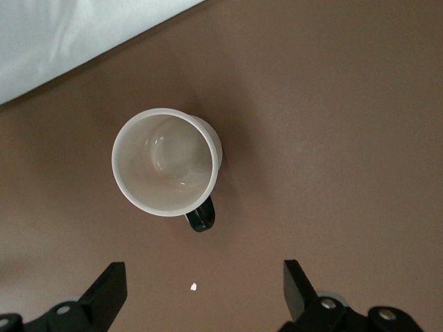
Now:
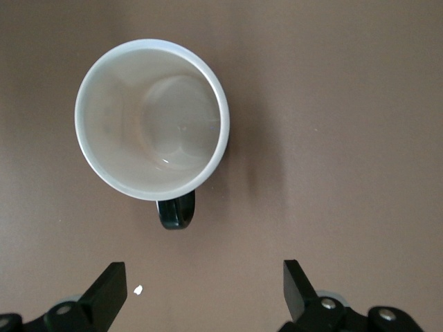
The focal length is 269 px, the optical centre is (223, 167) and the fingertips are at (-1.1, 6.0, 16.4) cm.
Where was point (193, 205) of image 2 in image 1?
[213, 209]
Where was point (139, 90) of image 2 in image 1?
[147, 139]
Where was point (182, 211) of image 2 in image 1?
[205, 216]
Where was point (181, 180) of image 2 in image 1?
[197, 194]
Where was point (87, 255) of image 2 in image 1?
[147, 271]
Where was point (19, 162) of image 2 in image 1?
[78, 216]
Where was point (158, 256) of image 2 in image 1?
[200, 256]
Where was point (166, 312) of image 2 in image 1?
[220, 298]
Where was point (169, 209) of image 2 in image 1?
[195, 216]
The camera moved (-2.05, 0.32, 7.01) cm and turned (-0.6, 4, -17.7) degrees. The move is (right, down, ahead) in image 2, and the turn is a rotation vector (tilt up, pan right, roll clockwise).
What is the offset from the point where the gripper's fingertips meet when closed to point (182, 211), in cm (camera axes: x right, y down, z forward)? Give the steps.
In image 1: (205, 216)
Lens distortion: small
With the camera's turn undone = (205, 216) rotated by (0.6, -4, 17.7) degrees = (173, 203)
Disparity in x = 173 - 182 = -9 px, too small to triangulate
Estimated depth: about 19.2 cm
Right of the camera = (x - centre x) * depth / focal length = (182 - 223) * 19.2 / 269 = -2.9 cm
Down from the camera = (y - centre y) * depth / focal length = (211 - 167) * 19.2 / 269 = 3.1 cm
Offset = (right, down, depth) - fingertips = (-2.9, 3.1, 19.2) - (-1.1, 6.0, 16.4) = (-1.8, -2.9, 2.8) cm
Between the fingers? no
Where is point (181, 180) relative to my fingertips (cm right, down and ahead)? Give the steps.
In image 1: (197, 194)
Lens distortion: small, but the point shifts too little to triangulate reliably
Estimated depth: about 18.2 cm
Right of the camera = (x - centre x) * depth / focal length = (181 - 223) * 18.2 / 269 = -2.8 cm
Down from the camera = (y - centre y) * depth / focal length = (180 - 167) * 18.2 / 269 = 0.9 cm
Offset = (right, down, depth) - fingertips = (-2.8, 0.9, 18.2) - (-1.1, 6.0, 16.4) = (-1.7, -5.1, 1.8) cm
Between the fingers? no
